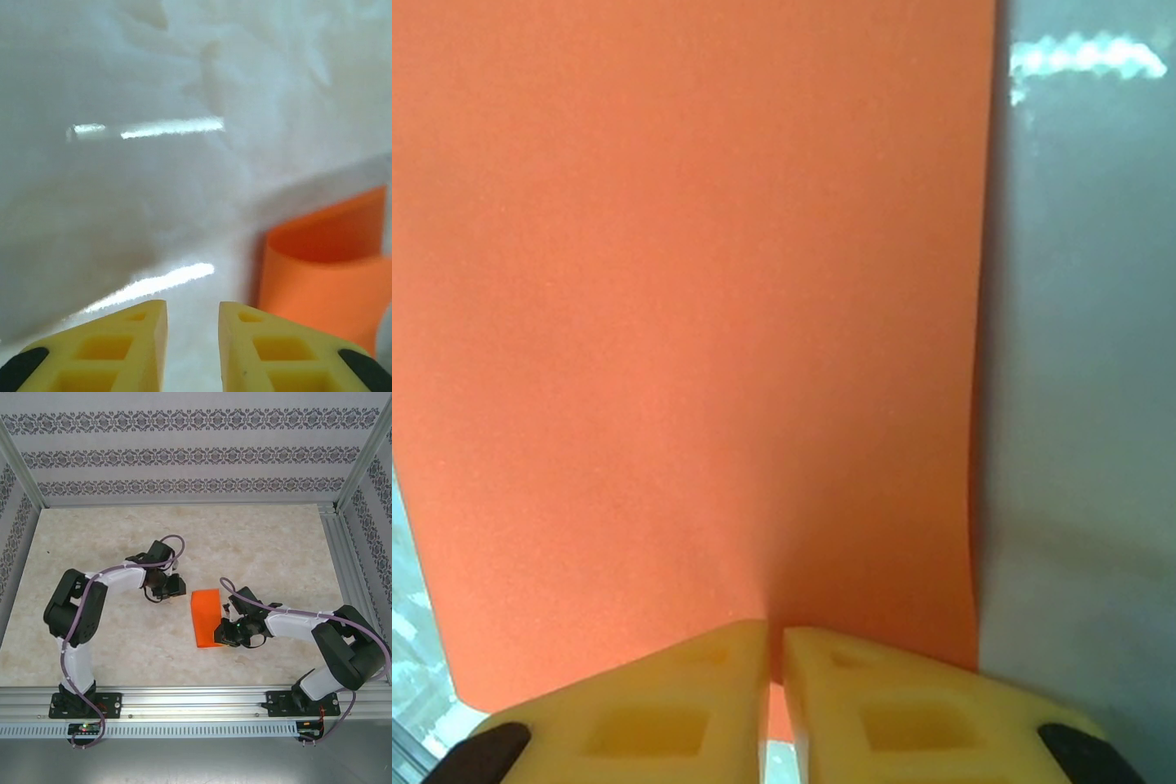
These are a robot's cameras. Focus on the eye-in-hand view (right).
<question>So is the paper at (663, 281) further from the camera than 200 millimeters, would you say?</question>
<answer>No</answer>
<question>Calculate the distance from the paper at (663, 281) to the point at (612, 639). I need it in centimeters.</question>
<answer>6.4 centimeters</answer>
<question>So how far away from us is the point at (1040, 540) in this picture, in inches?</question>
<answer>2.4 inches</answer>
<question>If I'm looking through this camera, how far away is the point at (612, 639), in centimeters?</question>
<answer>11.0 centimeters</answer>
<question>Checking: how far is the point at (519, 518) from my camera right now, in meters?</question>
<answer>0.111 meters</answer>
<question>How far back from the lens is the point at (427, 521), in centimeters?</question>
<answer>13.1 centimeters</answer>
